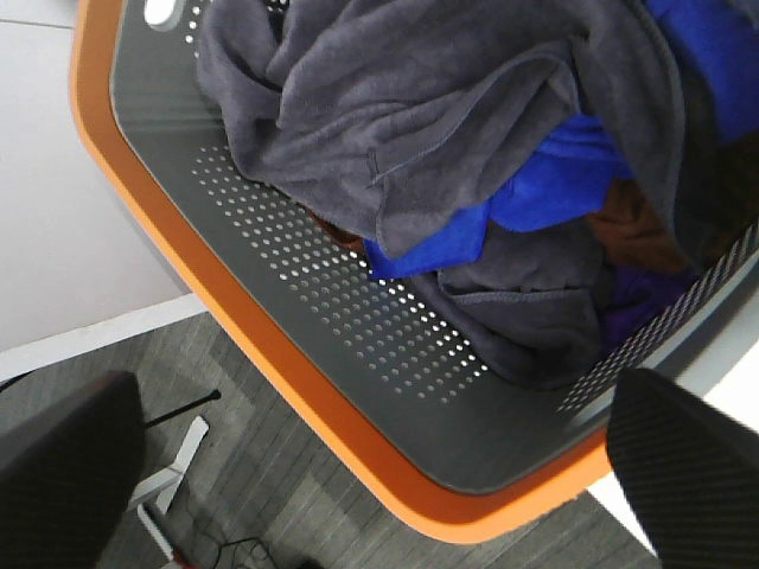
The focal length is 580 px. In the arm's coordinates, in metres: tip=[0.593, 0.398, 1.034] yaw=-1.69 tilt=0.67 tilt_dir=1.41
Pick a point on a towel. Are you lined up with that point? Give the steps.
Towel: pixel (415, 107)
Where the gripper would land if lowered straight down: (653, 213)
Error right in the image ≈ -0.141 m
Error up in the image ≈ 0.041 m
Image right, in the arm's axes = (cos(yaw), sin(yaw)) = (cos(-1.69), sin(-1.69)) = (-0.119, -0.993)
Image up, in the arm's axes = (-sin(yaw), cos(yaw)) = (0.993, -0.119)
Move = error right × image right + error up × image up = -0.141 × (-0.119, -0.993) + 0.041 × (0.993, -0.119) = (0.057, 0.135) m
Goal = tip + move = (0.593, 0.398) + (0.057, 0.135) = (0.650, 0.533) m
Length of the move = √(0.057² + 0.135²) = 0.147 m
Lined up (within 0.02 m)? 0.147 ≥ 0.02, so no
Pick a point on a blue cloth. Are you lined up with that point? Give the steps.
Blue cloth: pixel (552, 178)
Where the gripper would land if lowered straight down: (653, 213)
Error right in the image ≈ -0.061 m
Error up in the image ≈ 0.005 m
Image right, in the arm's axes = (cos(yaw), sin(yaw)) = (cos(-1.69), sin(-1.69)) = (-0.119, -0.993)
Image up, in the arm's axes = (-sin(yaw), cos(yaw)) = (0.993, -0.119)
Move = error right × image right + error up × image up = -0.061 × (-0.119, -0.993) + 0.005 × (0.993, -0.119) = (0.012, 0.060) m
Goal = tip + move = (0.593, 0.398) + (0.012, 0.060) = (0.605, 0.458) m
Length of the move = √(0.012² + 0.060²) = 0.061 m
Lined up (within 0.02 m)? 0.061 ≥ 0.02, so no
